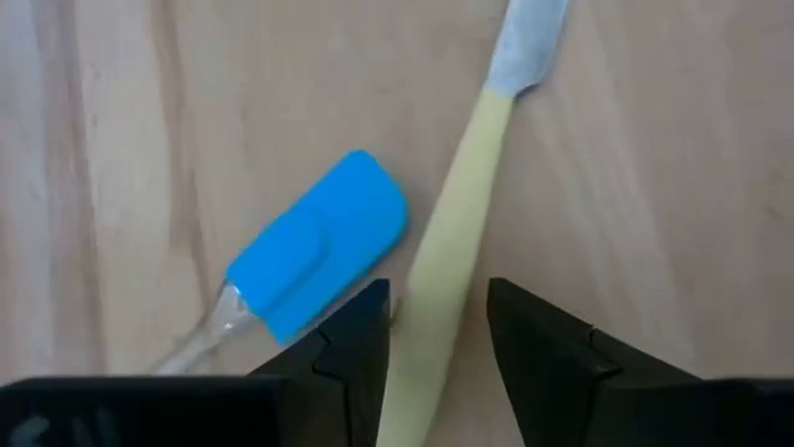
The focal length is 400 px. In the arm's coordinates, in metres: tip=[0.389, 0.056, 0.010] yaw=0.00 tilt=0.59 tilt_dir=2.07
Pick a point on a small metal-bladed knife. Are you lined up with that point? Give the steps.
Small metal-bladed knife: at (453, 267)
Spot straight below the gripper: (440, 294)
Gap right in the picture ≈ 0.003 m
Gap up in the picture ≈ 0.008 m
Picture right, in the arm's axes = (cos(yaw), sin(yaw)) = (cos(0.00), sin(0.00)) = (1.000, 0.000)
Picture up, in the arm's axes = (-sin(yaw), cos(yaw)) = (0.000, 1.000)
Move = gap right × picture right + gap up × picture up = 0.003 × (1.000, 0.000) + 0.008 × (0.000, 1.000) = (0.003, 0.008) m
New position = tip + move = (0.389, 0.056) + (0.003, 0.008) = (0.392, 0.064) m
Distance to move = √(0.003² + 0.008²) = 0.009 m
Lined up (within 0.02 m)? 0.009 < 0.02, so yes
